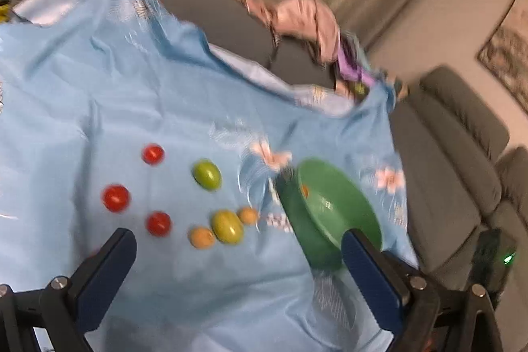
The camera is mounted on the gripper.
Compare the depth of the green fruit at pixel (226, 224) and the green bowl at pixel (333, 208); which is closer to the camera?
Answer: The green fruit
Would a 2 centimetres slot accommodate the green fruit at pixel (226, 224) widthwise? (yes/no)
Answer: No
